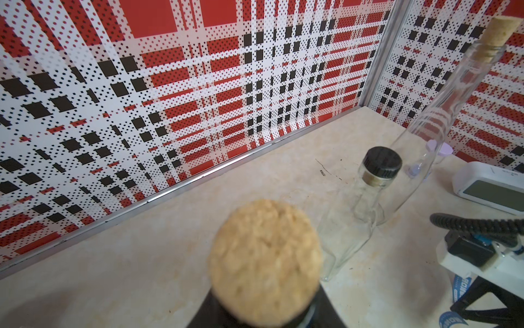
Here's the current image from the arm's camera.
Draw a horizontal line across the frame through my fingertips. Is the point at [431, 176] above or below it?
In the frame, the point at [431, 176] is above the fingertips.

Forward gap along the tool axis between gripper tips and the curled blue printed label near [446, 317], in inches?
That'd be 2.9 in.

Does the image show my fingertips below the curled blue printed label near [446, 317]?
No.

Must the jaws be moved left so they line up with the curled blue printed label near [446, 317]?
No

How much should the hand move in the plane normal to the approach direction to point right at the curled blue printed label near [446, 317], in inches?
You'd move 9.9 in right and 8.1 in down.

